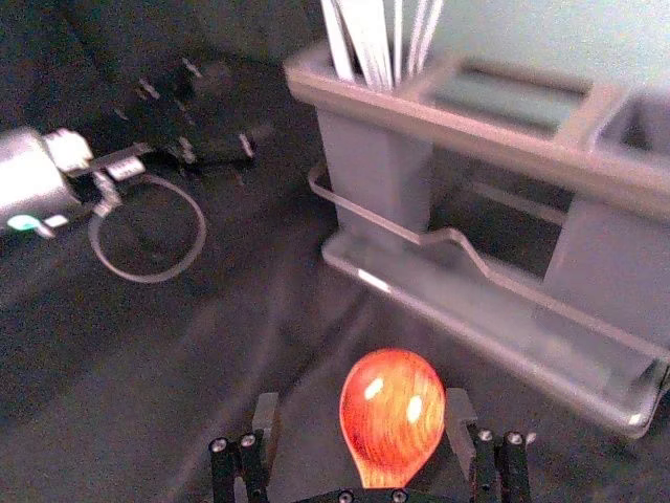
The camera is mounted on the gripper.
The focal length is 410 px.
Quick one: depth of the surface at (x=388, y=159)? -> It's about 236 millimetres away.
Is the surface at (x=501, y=19) or the surface at (x=293, y=477) the nearer one? -> I'd say the surface at (x=293, y=477).
I'd like the distance from the camera to the surface at (x=186, y=155). -> I'd say 301 millimetres.
Along the viewing direction, how far away is the surface at (x=389, y=197)? -> Around 256 millimetres.
Q: distance between the surface at (x=293, y=477) and the surface at (x=501, y=19)? -> It's about 740 millimetres.
What's the distance from my viewpoint to the surface at (x=391, y=289)? -> About 305 millimetres.
